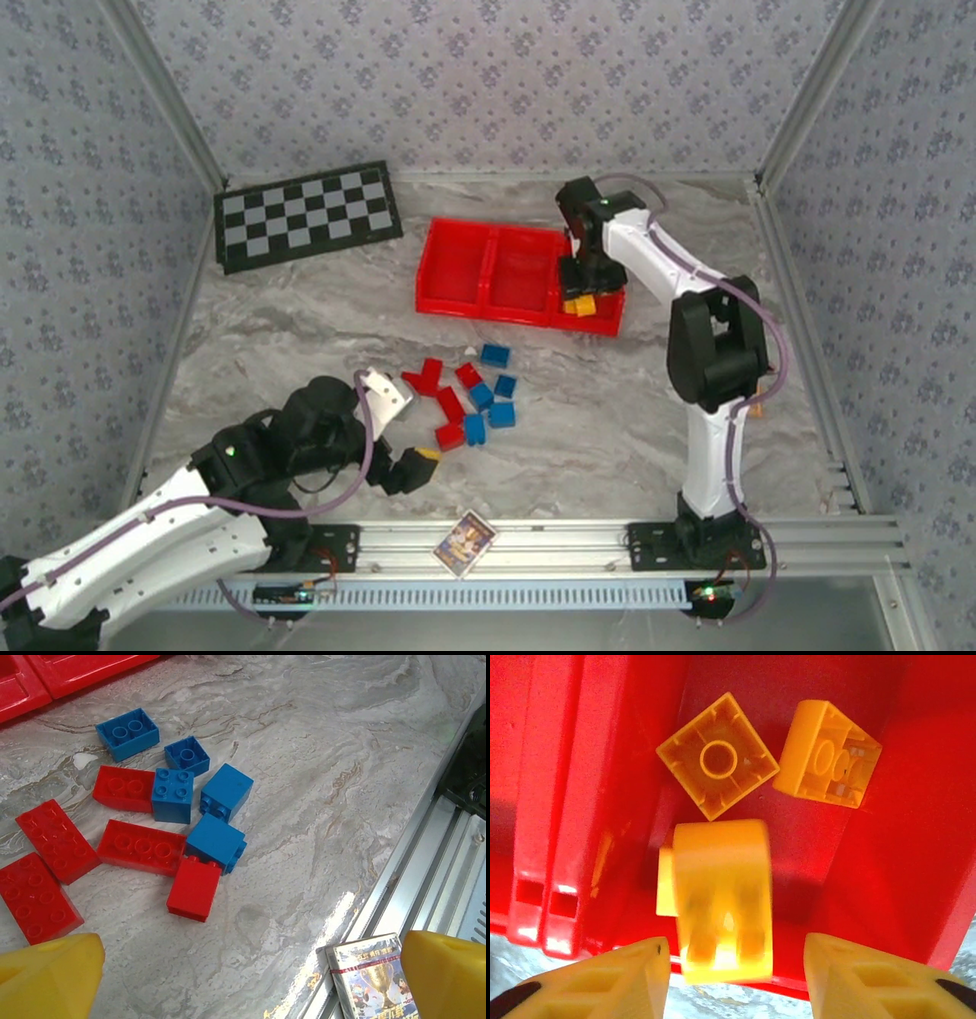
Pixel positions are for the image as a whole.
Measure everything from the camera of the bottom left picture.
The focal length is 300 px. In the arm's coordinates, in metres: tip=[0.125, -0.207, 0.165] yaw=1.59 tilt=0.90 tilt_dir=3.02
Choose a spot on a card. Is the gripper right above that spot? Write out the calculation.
Card: at (372, 969)
Going straight down, the gripper lands at: (214, 965)
Error right in the image ≈ 0.122 m
Error up in the image ≈ -0.002 m
Image right, in the arm's axes = (cos(yaw), sin(yaw)) = (cos(1.59), sin(1.59)) = (-0.019, 1.000)
Image up, in the arm's axes = (-sin(yaw), cos(yaw)) = (-1.000, -0.019)
Move = error right × image right + error up × image up = 0.122 × (-0.019, 1.000) + (-0.002) × (-1.000, -0.019) = (0.000, 0.122) m
New position = tip + move = (0.125, -0.207) + (0.000, 0.122) = (0.125, -0.085) m
Distance to move = √(0.000² + 0.122²) = 0.122 m
Lined up (within 0.02 m)? 0.122 ≥ 0.02, so no
